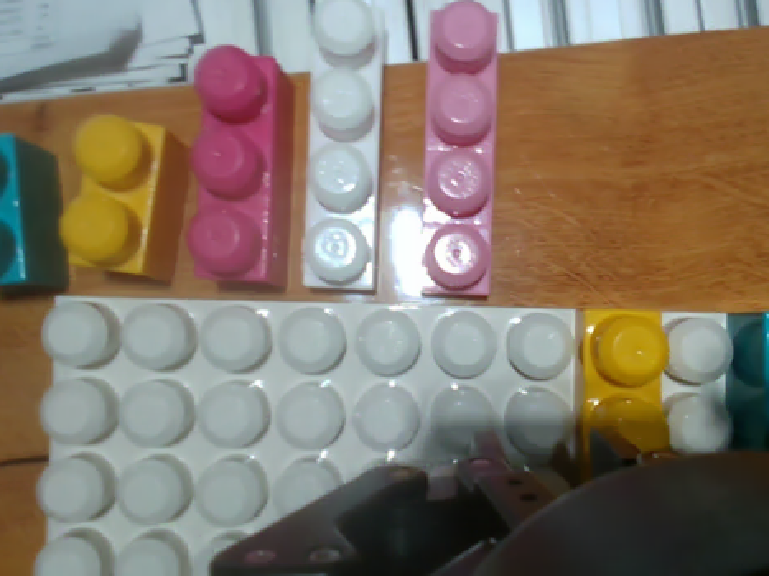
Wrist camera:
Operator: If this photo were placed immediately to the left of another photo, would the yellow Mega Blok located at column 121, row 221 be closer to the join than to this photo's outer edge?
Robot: No
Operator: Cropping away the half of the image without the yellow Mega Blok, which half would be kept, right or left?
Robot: Left
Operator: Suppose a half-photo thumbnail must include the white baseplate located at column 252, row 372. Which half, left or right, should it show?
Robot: Left
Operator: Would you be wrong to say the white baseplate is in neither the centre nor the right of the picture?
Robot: No
